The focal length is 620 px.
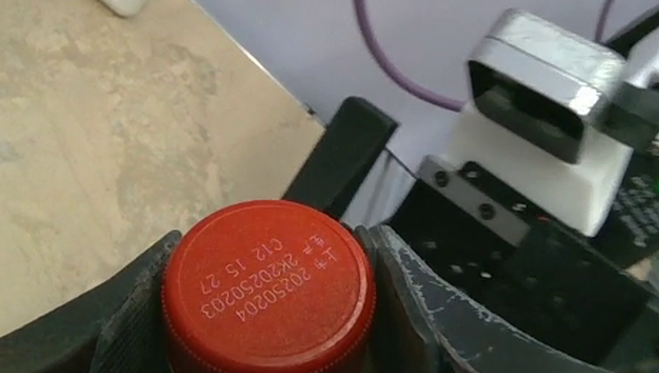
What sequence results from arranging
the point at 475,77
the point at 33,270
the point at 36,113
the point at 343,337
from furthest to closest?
1. the point at 36,113
2. the point at 33,270
3. the point at 475,77
4. the point at 343,337

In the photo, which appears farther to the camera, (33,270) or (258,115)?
(258,115)

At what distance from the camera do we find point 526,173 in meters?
0.209

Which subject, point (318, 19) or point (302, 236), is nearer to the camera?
point (302, 236)

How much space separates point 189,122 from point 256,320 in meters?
0.529

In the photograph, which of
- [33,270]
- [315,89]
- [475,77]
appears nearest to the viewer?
[475,77]

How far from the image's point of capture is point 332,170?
0.223 meters

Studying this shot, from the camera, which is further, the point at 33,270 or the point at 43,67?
the point at 43,67

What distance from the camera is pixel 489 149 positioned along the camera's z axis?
212mm

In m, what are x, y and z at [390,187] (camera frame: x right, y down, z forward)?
(0.079, 0.001, 0.802)

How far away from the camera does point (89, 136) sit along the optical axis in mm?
515

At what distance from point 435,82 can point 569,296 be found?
0.603m

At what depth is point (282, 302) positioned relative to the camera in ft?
0.355

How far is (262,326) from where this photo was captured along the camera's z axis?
10.5 centimetres

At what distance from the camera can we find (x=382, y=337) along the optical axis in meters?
0.116

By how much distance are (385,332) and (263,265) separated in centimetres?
2.5

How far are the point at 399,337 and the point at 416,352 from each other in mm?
14

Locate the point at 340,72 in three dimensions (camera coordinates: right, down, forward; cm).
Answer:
(1.5, -15.0, 79.7)

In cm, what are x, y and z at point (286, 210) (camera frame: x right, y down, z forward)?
(-0.8, 0.5, 12.2)

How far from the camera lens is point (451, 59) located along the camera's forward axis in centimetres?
74.8

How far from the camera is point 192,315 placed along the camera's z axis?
4.15 inches

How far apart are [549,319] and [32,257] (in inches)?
14.13

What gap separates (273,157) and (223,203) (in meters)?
0.109
